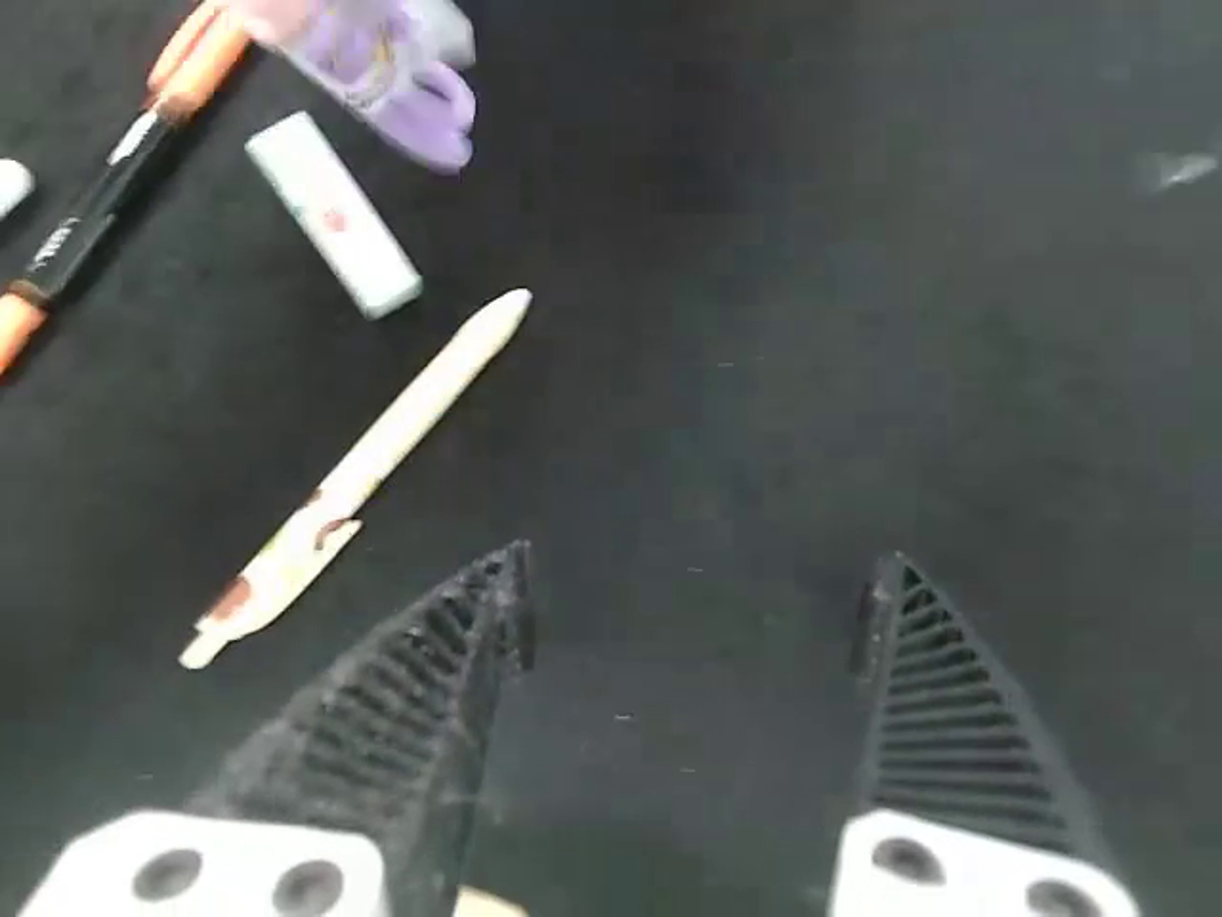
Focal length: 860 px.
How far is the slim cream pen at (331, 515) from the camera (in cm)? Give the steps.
True span: about 14.6 cm
Endpoints: (195, 668), (529, 293)
Apparent span = sqrt((529 - 195)^2 + (668 - 293)^2) = 502 px
Depth = focal length * true span / apparent span = 860 * 14.6 / 502 = 25.0 cm
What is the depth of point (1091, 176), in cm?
32.2
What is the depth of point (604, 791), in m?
0.26
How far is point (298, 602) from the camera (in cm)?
25.0
